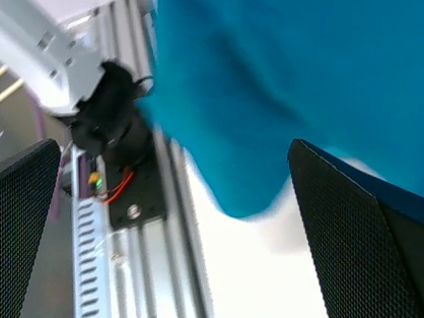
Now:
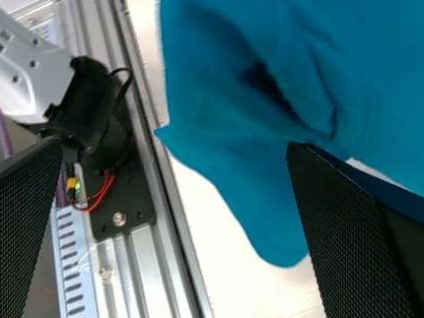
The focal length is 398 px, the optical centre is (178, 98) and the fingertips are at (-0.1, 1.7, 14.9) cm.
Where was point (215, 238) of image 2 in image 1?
[220, 235]
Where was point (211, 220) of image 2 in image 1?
[218, 219]
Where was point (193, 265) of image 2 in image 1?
[198, 258]
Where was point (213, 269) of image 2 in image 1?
[216, 263]
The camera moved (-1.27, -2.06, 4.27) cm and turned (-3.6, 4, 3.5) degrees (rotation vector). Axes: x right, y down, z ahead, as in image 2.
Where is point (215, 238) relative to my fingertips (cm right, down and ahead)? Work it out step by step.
Same point in image 1: (220, 235)
Lens distortion: small
With the camera's turn undone = (220, 235) rotated by (3.6, -4, -3.5) degrees = (199, 205)
Disparity in y = 205 - 238 = -33 px
Pixels from centre = 205 - 98 = 107 px
Depth = (focal length * move down - pixels from centre * move ahead) / disparity = (398 * (-2.06) - 107 * 4.27) / (-33) = (-819.88 - 456.89) / (-33) = -1276.77 / (-33) = 38.7 cm
Right of the camera = (x - centre x) * depth / focal length = (215 - 178) * 38.7 / 398 = 3.6 cm
Down from the camera = (y - centre y) * depth / focal length = (238 - 98) * 38.7 / 398 = 13.6 cm
Offset = (right, down, depth) - fingertips = (3.6, 13.6, 38.7) - (-0.1, 1.7, 14.9) = (3.7, 11.9, 23.8) cm
Would the fingertips close on that exact spot? no
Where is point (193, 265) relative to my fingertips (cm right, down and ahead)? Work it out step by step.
Same point in image 1: (198, 258)
Lens distortion: small
With the camera's turn undone = (198, 258) rotated by (3.6, -4, -3.5) degrees = (179, 229)
Disparity in y = 229 - 265 = -36 px
Pixels from centre = 229 - 98 = 131 px
Depth = (focal length * move down - pixels from centre * move ahead) / disparity = (398 * (-2.06) - 131 * 4.27) / (-36) = (-819.88 - 559.37) / (-36) = -1379.25 / (-36) = 38.3 cm
Right of the camera = (x - centre x) * depth / focal length = (193 - 178) * 38.3 / 398 = 1.4 cm
Down from the camera = (y - centre y) * depth / focal length = (265 - 98) * 38.3 / 398 = 16.1 cm
Offset = (right, down, depth) - fingertips = (1.4, 16.1, 38.3) - (-0.1, 1.7, 14.9) = (1.5, 14.4, 23.4) cm
Would the fingertips close on that exact spot? no
